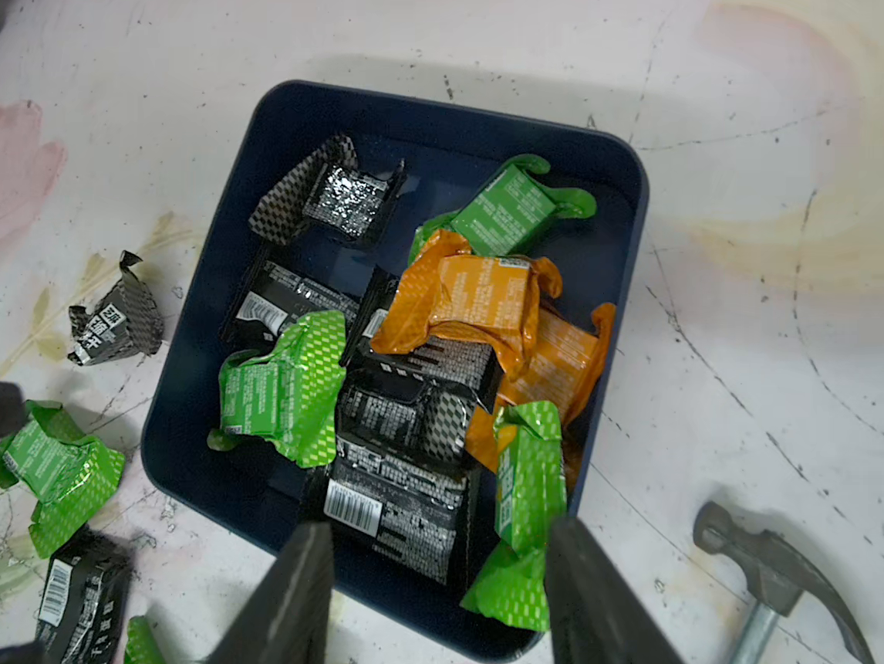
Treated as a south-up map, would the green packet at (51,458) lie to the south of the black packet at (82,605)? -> yes
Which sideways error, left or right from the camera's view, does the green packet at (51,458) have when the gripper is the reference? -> left
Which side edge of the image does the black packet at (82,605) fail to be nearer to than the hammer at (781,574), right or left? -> right
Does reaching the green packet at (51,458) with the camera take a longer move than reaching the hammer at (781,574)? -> yes
